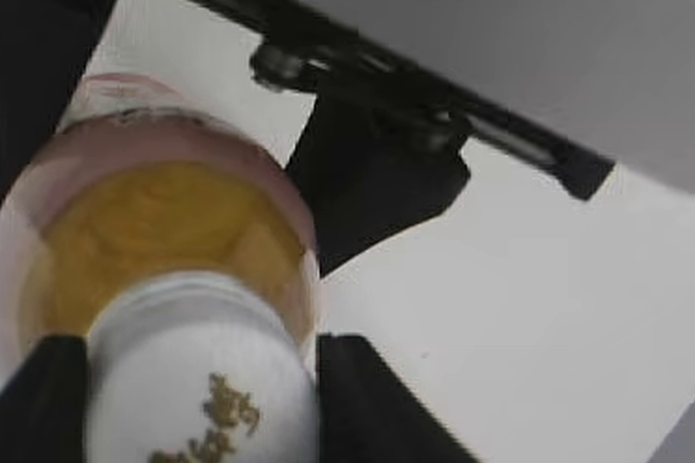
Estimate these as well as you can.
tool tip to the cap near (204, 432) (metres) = 0.017
